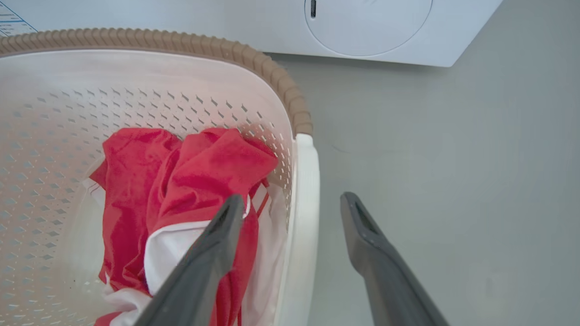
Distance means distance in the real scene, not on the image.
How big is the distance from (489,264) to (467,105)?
0.188m

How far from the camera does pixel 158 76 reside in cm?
18.8

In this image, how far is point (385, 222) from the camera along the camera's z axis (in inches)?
10.40

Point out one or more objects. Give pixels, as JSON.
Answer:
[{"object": "white washing machine", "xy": [366, 20]}]

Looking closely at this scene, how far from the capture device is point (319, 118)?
31.2 centimetres

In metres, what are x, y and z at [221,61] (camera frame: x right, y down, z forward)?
(-0.045, -0.065, 0.160)

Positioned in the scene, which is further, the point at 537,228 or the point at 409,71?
the point at 409,71

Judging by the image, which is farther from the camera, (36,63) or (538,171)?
(538,171)

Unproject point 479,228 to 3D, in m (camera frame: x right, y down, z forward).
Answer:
(0.203, 0.070, 0.253)

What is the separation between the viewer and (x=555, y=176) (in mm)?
264

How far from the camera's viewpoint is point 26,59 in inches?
7.02

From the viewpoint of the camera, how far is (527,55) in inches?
12.70

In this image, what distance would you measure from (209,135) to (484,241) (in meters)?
0.296

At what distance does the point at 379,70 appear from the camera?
0.332m

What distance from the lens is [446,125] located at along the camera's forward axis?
0.297 metres

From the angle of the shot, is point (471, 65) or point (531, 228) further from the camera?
point (471, 65)

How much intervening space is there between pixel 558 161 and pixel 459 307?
0.208 m

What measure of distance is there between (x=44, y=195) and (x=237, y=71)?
22.3 centimetres
